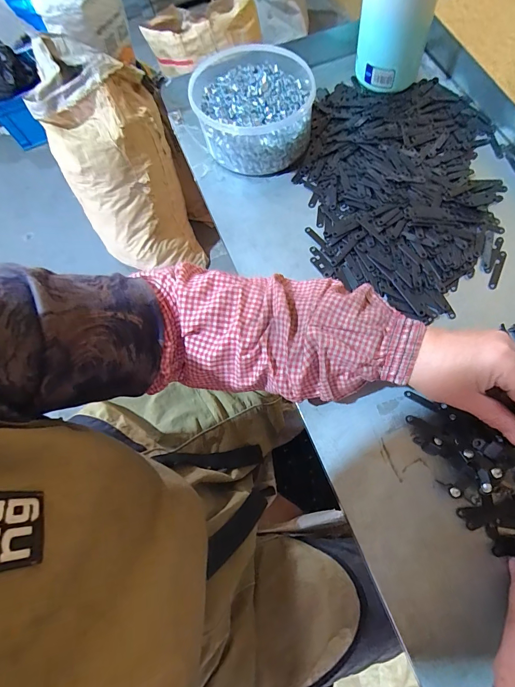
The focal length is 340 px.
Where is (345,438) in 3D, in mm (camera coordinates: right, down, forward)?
(88, 94, 316)

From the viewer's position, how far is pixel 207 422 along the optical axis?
53.9 centimetres

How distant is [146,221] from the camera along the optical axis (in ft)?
3.993

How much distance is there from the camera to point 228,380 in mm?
319

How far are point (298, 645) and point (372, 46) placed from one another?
77.1cm

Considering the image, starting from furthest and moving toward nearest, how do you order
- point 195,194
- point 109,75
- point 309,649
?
point 195,194 → point 109,75 → point 309,649

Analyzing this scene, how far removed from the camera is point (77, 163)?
1.027m

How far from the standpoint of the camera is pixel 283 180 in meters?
0.458

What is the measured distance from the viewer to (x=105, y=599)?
0.680 feet

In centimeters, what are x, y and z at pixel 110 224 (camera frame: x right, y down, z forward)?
(-45.6, -37.7, 120.5)

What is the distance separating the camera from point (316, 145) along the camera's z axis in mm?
466

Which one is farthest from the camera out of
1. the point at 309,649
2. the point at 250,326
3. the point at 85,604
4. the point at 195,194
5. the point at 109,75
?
the point at 195,194

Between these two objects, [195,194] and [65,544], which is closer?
[65,544]

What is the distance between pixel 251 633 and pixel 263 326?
14.32 inches

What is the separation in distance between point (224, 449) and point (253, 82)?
508mm

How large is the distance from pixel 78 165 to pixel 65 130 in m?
0.081

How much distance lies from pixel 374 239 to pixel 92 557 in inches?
15.02

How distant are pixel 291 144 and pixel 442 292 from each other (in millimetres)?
258

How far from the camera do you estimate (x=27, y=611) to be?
0.608 feet

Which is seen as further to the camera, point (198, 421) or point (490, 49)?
point (490, 49)

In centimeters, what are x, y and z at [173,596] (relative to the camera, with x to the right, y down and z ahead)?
(-5.3, 17.1, 22.9)

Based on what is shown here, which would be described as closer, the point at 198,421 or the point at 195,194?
the point at 198,421

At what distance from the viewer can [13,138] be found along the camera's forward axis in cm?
178.8
